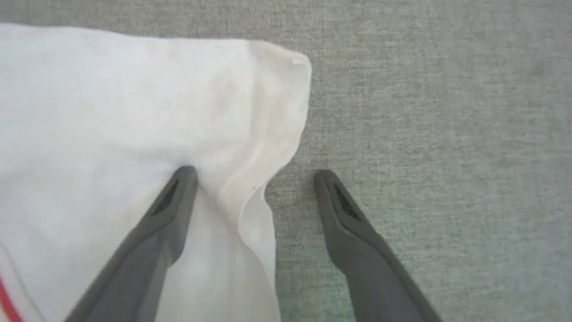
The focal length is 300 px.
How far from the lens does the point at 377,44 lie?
4.12 inches

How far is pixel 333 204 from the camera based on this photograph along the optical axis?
0.09m

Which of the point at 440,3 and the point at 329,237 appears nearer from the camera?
the point at 329,237

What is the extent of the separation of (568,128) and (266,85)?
0.349ft

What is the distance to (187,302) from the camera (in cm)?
9.4

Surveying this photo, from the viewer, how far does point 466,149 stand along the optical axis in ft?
0.35

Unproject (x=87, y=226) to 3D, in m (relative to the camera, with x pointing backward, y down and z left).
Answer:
(-0.088, 0.021, 0.062)

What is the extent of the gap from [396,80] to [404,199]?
39mm

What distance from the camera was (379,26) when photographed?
106mm

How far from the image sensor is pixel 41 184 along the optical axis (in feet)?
0.28

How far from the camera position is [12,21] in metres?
0.09

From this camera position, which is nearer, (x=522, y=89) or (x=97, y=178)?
(x=97, y=178)

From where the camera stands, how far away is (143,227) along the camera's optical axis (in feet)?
0.24

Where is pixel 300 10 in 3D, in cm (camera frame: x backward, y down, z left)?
(-10.2, -5.1, -0.5)

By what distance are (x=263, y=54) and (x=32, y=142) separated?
0.08m

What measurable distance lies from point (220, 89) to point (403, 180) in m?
0.07

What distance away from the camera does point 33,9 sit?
88 mm

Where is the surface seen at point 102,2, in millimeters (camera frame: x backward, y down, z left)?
(-91, -53, 61)

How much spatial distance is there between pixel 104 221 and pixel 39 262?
2.4cm

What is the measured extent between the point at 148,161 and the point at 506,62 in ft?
0.41

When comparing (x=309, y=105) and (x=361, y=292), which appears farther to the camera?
(x=309, y=105)
